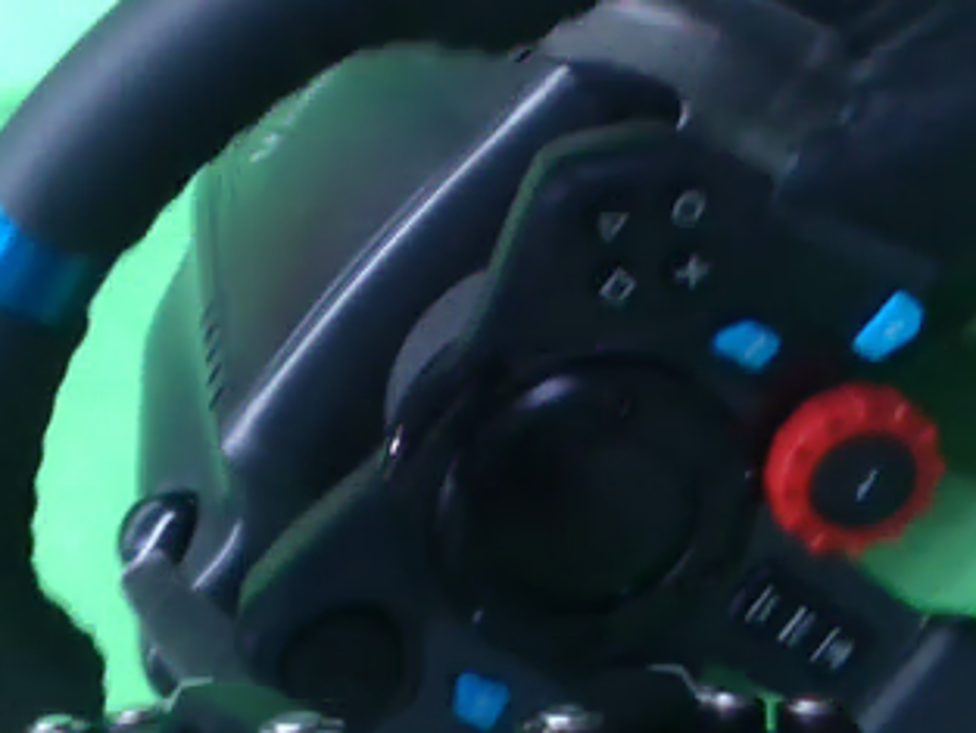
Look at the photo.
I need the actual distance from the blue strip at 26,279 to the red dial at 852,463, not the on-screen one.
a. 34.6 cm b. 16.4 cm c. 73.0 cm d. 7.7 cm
b.
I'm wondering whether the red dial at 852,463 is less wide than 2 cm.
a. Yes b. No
b.
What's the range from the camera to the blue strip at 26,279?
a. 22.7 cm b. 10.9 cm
a.
